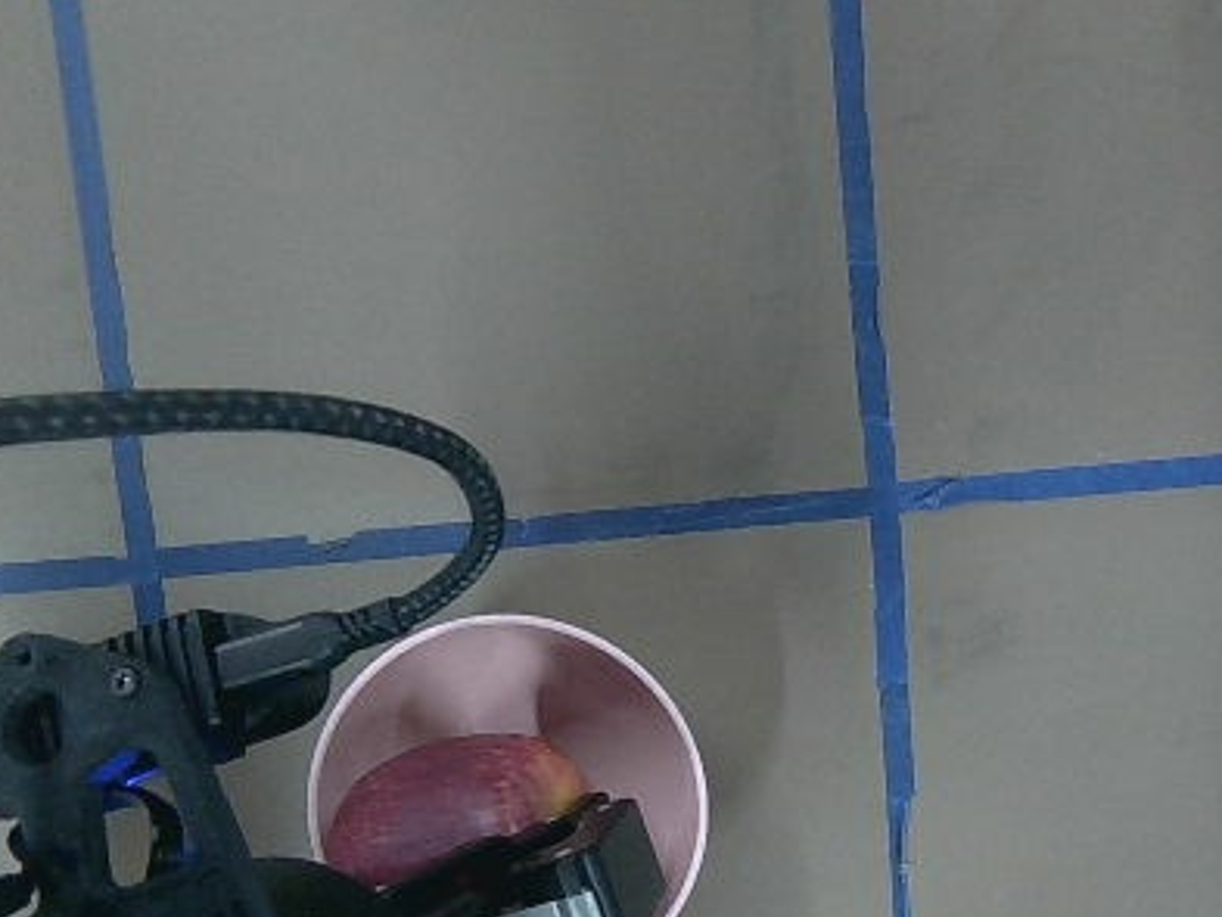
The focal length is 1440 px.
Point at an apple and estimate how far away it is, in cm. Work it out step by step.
Location: (443, 797)
Opposite edges: (325, 847), (559, 752)
Size in the image = sqrt((559 - 325)^2 + (847 - 752)^2) = 253 px
Real size: about 7.1 cm
Depth = focal length * real size / size in the image = 1440 * 7.1 / 253 = 40.4 cm
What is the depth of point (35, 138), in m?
0.448
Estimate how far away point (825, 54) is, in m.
0.450
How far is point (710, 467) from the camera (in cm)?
47.0
